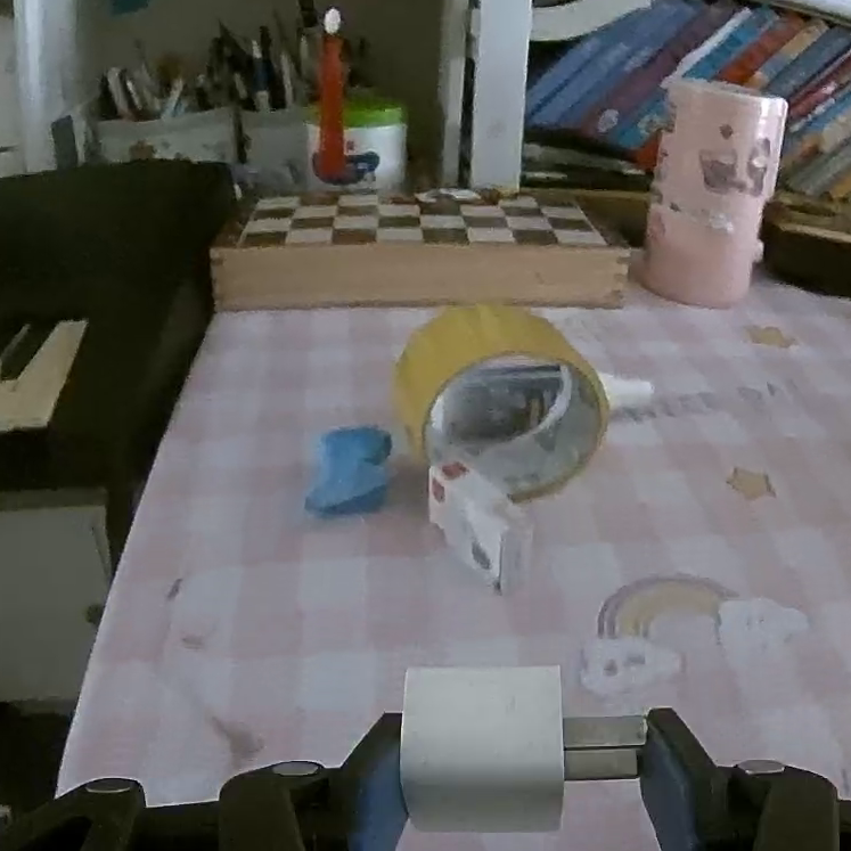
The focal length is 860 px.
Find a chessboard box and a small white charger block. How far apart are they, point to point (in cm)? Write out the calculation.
Chessboard box: pixel (418, 251), depth ~ 53.6 cm
Small white charger block: pixel (482, 747), depth ~ 13.1 cm
Difference across the image ~ 22.5 cm
Depth difference = 53.6 - 13.1 = 40.5 cm
Total distance = sqrt(difference across the image**2 + depth difference**2) = sqrt(22.5**2 + 40.5**2) = 46.3 cm
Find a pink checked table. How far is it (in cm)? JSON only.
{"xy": [759, 444], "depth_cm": 44.9}
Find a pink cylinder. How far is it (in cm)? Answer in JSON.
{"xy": [712, 196], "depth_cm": 56.1}
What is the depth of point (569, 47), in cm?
67.8
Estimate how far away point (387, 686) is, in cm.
29.2
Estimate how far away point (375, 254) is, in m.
0.533
